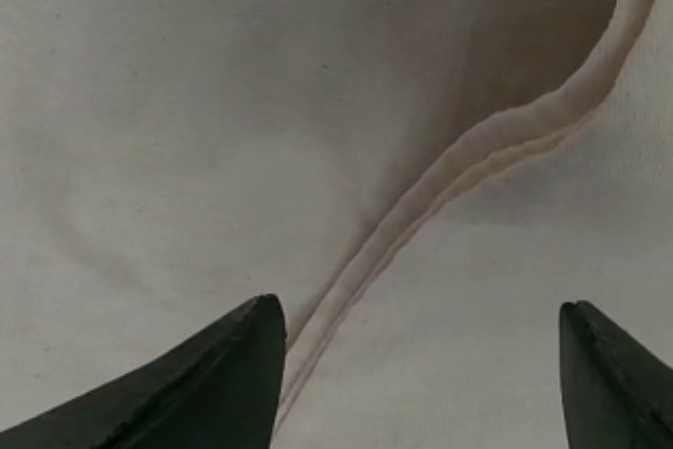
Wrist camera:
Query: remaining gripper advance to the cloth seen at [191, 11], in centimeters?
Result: 5.2 centimeters.
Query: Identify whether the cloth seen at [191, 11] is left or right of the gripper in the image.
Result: Left.
